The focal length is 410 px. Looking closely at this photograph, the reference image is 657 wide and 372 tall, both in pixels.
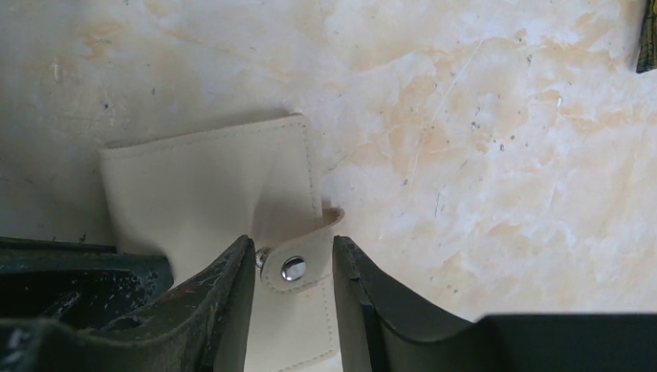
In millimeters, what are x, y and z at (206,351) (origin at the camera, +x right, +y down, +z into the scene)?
(-21, 28, 70)

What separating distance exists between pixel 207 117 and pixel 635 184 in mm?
246

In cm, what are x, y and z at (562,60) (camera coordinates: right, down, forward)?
(11.5, -6.2, 20.8)

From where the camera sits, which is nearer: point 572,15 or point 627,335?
point 627,335

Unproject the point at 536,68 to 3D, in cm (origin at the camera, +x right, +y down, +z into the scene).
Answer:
(9.9, -5.7, 20.3)

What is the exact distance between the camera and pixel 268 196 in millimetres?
154

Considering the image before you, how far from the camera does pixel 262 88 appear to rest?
15.8cm

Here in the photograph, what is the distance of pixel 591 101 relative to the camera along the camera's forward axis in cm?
22.1

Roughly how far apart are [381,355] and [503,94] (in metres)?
0.17

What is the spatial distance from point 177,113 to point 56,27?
4.6 cm

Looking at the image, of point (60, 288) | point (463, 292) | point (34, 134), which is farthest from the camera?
point (463, 292)

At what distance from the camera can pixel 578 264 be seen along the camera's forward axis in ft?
0.81

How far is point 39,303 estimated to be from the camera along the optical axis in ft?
0.34

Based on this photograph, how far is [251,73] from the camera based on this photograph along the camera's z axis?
0.15m

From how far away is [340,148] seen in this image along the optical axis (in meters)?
0.17

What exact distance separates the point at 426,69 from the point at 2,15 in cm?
15.6

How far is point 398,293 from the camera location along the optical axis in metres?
0.09

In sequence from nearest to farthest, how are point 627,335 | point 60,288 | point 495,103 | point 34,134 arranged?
point 627,335
point 60,288
point 34,134
point 495,103

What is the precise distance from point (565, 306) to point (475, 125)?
135mm

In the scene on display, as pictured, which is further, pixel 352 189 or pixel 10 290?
pixel 352 189

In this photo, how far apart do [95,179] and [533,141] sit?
200 millimetres

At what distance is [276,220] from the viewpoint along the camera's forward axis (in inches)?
6.20

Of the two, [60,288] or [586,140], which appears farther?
[586,140]
